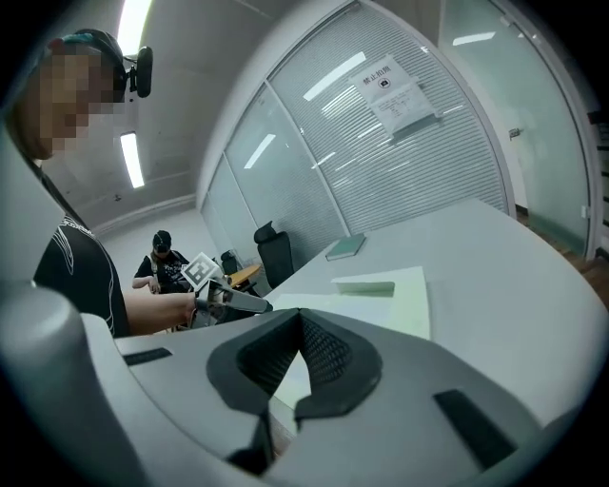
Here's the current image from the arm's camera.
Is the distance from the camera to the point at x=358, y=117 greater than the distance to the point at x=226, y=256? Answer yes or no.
no
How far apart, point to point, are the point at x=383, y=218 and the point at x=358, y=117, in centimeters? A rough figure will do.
That's roughly 69 cm.
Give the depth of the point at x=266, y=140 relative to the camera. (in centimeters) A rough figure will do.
It's 124 cm away.
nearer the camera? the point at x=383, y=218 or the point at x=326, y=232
The point at x=383, y=218.
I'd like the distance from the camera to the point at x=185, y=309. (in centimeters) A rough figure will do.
The point at x=185, y=309 sits about 24 cm away.
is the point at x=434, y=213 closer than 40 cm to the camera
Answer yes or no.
no
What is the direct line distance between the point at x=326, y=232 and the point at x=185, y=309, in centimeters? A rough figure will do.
Approximately 112 cm.
